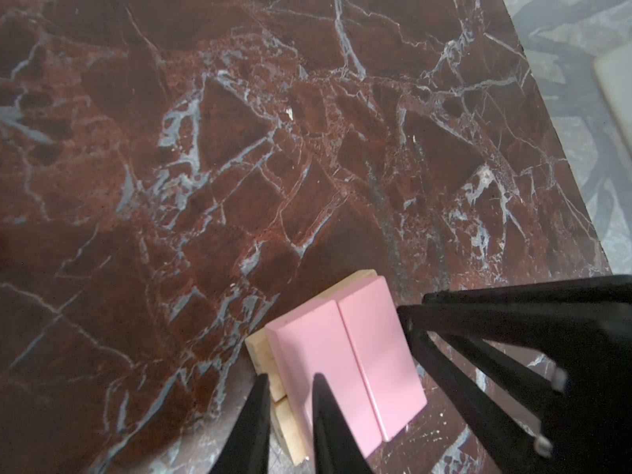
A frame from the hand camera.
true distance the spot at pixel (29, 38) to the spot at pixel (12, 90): 23 millimetres
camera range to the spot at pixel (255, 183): 136 millimetres
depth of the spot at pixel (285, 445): 112 millimetres
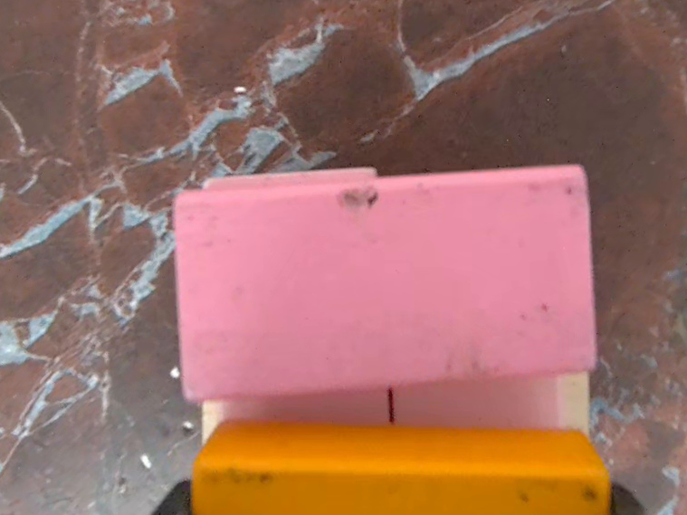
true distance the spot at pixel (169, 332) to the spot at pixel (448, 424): 68 millimetres
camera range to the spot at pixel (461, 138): 131 millimetres
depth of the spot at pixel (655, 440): 137 millimetres
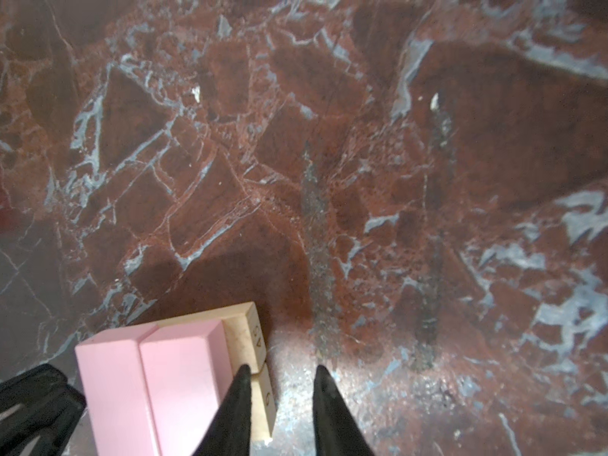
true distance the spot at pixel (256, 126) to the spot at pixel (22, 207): 137 millimetres
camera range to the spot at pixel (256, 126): 115 millimetres
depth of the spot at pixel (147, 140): 119 millimetres
